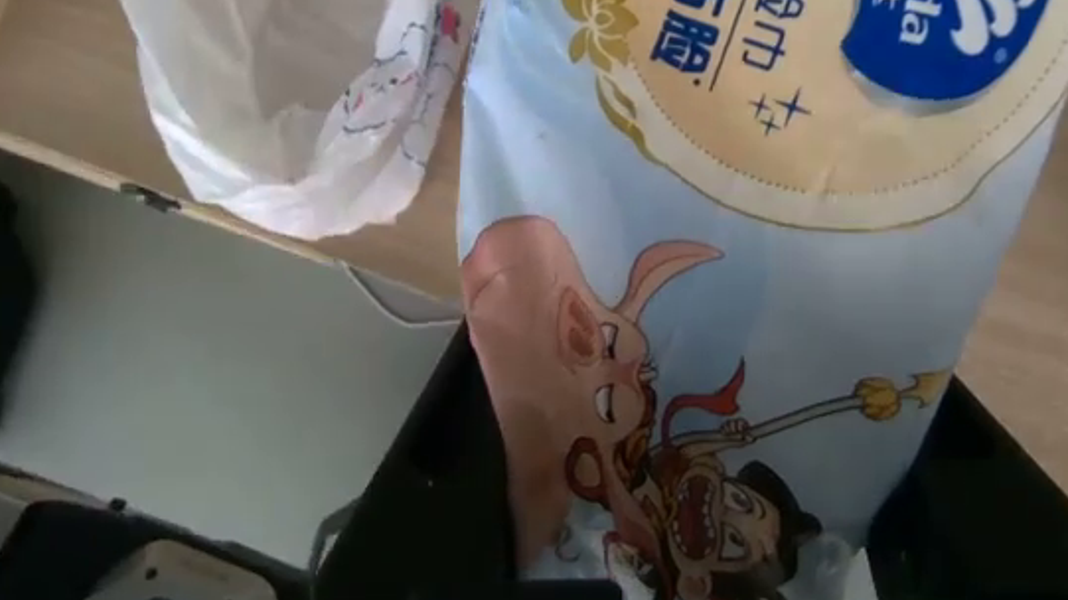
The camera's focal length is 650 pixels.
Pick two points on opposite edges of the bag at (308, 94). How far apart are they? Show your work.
Physical size ≈ 20.0 cm
Opposite edges: (147, 94), (449, 94)
Size in pixels = 449 - 147 = 302 px
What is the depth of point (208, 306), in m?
1.326
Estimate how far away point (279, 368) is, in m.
1.282
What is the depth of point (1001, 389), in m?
0.416
